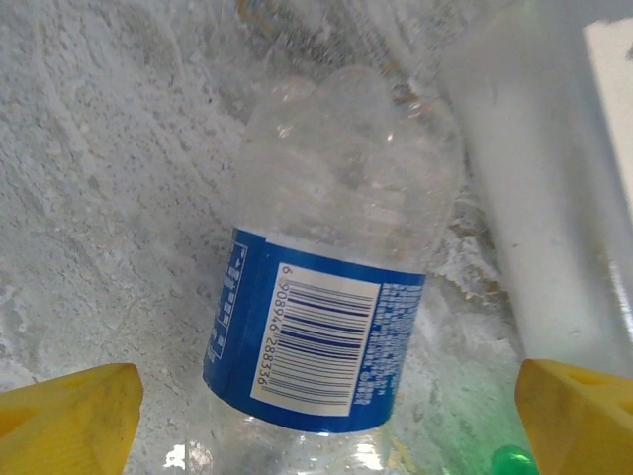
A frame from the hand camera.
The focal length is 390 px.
depth to the surface at (x=276, y=397):
9 cm
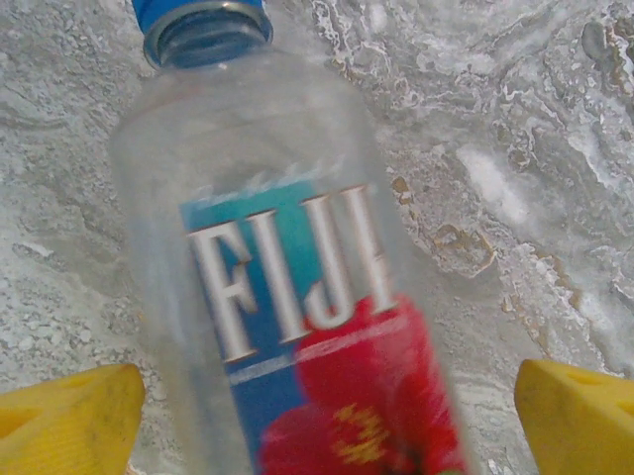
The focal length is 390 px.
depth to the surface at (x=408, y=53):
13 cm
